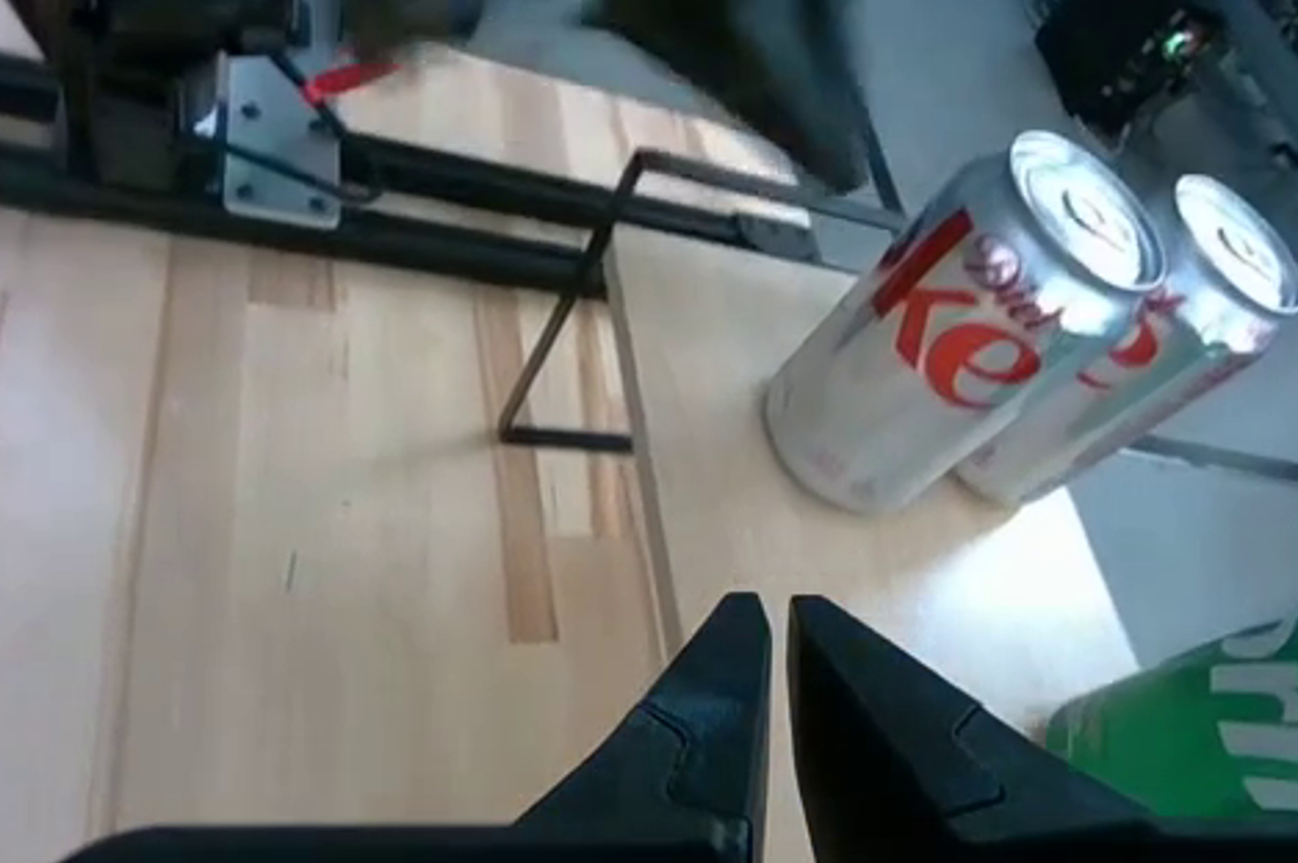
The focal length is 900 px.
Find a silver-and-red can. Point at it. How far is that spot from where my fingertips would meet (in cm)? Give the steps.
Where the fingertips would meet: at (795, 637), depth: about 10.9 cm
Silver-and-red can: at (994, 302), depth: about 23.9 cm
Forward = object depth - fingertip depth = 23.9 - 10.9 = 13.0 cm
Right of the fingertips: about 6.6 cm
Down from the fingertips: about -6.7 cm
Total distance = sqrt(forward^2 + right^2 + down^2) = sqrt(13.0^2 + 6.6^2 + (-6.7)^2) = 16.0 cm
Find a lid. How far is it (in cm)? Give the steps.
Pixel: (1086, 208)
Edge pixels: (1016, 140), (1157, 281)
Size in the image = sqrt((1157 - 1016)^2 + (281 - 140)^2) = 199 px
True size: about 5.4 cm
Depth = focal length * true size / size in the image = 900 * 5.4 / 199 = 24.4 cm
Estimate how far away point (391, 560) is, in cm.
38.4
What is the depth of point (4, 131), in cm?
39.4
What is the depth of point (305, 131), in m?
0.444
